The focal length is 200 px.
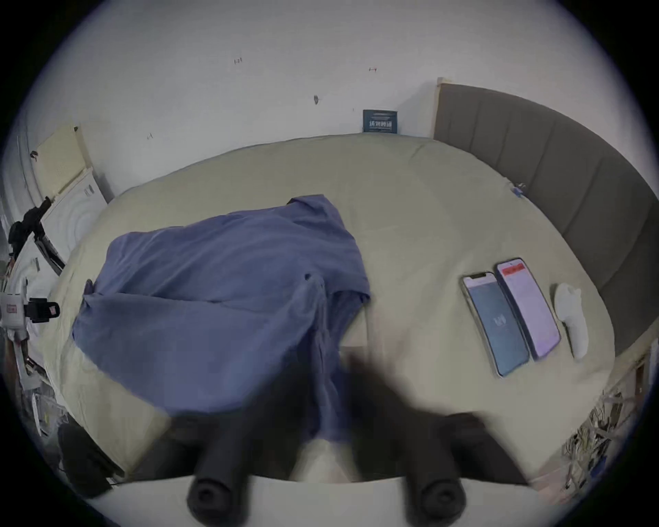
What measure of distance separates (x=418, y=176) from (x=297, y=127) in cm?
70.7

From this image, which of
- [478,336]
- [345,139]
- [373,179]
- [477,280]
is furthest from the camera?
[345,139]

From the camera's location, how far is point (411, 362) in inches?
7.00

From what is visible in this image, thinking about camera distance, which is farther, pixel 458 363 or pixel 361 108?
pixel 361 108

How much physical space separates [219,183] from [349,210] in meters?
0.42

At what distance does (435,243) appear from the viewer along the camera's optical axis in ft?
0.91

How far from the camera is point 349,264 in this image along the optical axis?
23.0 cm

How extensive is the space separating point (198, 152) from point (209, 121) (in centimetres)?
18.7

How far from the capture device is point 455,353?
0.18 m

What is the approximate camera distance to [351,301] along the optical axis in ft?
0.69

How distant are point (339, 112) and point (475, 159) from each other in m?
0.66

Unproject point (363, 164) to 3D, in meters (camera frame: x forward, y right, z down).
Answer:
(0.489, 0.094, -0.274)

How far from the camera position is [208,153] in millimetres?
820

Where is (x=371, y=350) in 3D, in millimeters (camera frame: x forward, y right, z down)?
(189, 44, 91)

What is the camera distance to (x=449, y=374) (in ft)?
0.53

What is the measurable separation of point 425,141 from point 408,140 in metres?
0.08

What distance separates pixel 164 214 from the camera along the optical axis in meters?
0.41

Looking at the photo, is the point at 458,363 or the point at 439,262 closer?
the point at 458,363

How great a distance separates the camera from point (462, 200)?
0.35 metres

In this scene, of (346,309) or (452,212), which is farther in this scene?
(452,212)

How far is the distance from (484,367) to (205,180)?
32.23 inches

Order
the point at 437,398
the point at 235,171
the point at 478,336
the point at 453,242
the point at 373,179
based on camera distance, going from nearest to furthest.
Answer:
the point at 437,398 < the point at 478,336 < the point at 453,242 < the point at 373,179 < the point at 235,171

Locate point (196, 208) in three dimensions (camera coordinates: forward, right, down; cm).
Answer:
(40.8, -33.8, -14.1)
